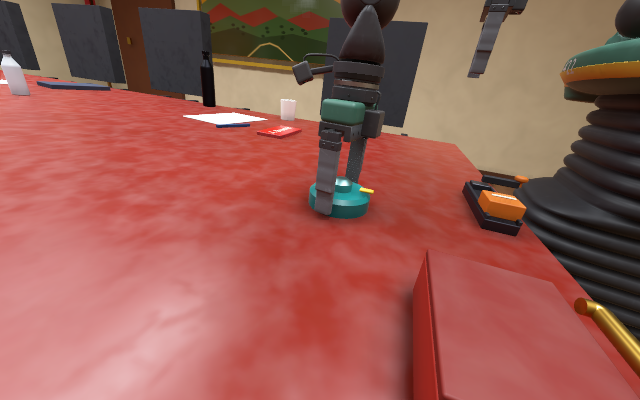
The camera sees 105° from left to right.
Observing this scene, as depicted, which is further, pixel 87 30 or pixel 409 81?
pixel 87 30

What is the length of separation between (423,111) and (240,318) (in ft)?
12.32

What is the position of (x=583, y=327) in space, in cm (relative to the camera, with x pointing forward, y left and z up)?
(16.5, -17.5, -8.5)

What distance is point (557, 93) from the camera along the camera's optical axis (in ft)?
9.48

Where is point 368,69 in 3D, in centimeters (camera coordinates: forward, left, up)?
(30.7, -6.0, 16.1)

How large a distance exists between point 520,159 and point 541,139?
0.999 feet

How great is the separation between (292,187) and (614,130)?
640 millimetres

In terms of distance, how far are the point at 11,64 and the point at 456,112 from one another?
151.10 inches

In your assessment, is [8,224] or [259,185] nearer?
[8,224]

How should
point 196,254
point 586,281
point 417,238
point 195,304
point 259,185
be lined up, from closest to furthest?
point 195,304, point 196,254, point 417,238, point 259,185, point 586,281

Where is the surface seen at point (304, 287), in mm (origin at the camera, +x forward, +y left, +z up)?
(240, 15, -85)

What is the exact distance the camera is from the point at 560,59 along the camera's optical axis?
2.78 m

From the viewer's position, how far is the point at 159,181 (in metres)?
0.42

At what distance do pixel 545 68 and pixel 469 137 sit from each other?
100.7cm

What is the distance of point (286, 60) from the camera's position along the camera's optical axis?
3649mm

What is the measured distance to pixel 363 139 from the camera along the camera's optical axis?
0.42 metres

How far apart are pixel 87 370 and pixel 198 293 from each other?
7.8cm

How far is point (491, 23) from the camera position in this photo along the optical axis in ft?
1.46

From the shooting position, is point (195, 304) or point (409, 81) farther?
point (409, 81)

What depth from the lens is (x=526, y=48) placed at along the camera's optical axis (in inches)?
111.53

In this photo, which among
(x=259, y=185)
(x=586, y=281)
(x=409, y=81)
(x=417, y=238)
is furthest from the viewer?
(x=409, y=81)

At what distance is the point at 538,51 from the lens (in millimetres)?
2810

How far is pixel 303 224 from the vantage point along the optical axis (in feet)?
1.13
